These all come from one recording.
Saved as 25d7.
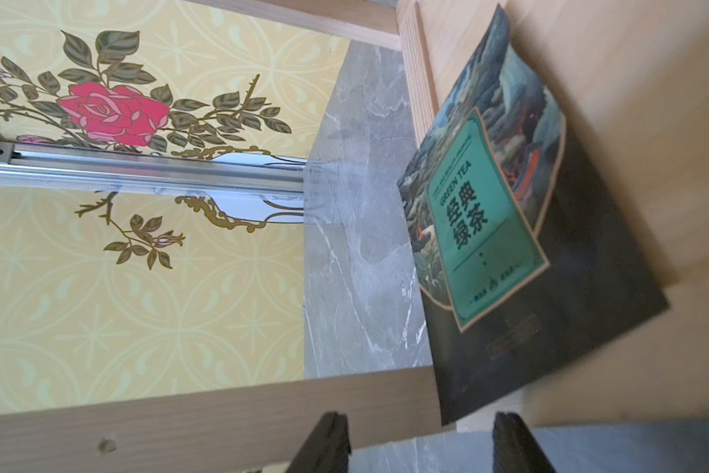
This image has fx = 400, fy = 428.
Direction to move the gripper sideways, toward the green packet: right.
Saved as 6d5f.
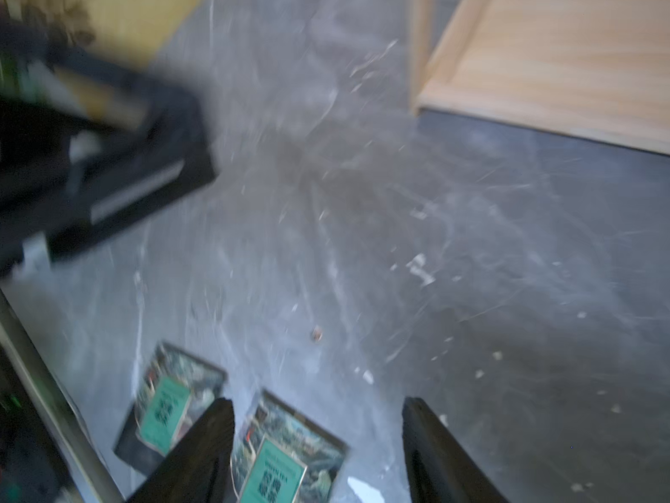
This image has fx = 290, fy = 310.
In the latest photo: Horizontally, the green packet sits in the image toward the left.
